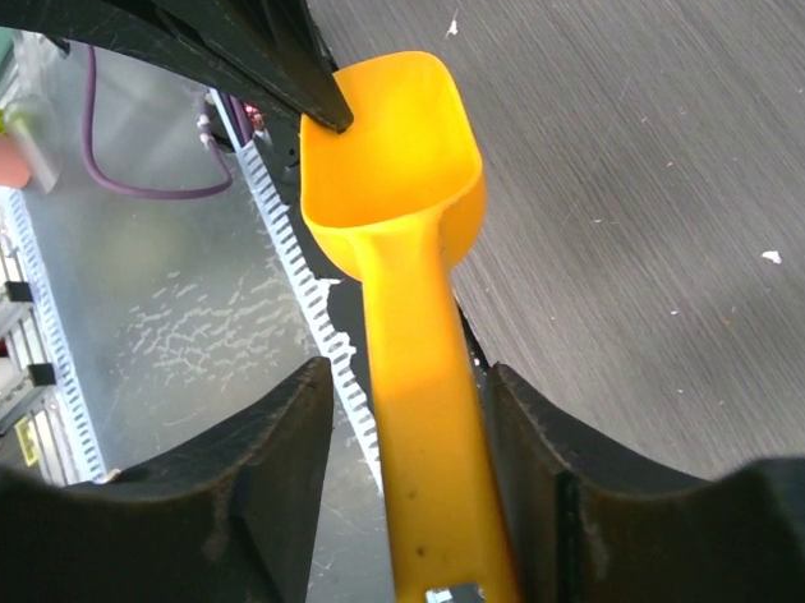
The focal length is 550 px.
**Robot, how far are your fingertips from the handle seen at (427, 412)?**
28 millimeters

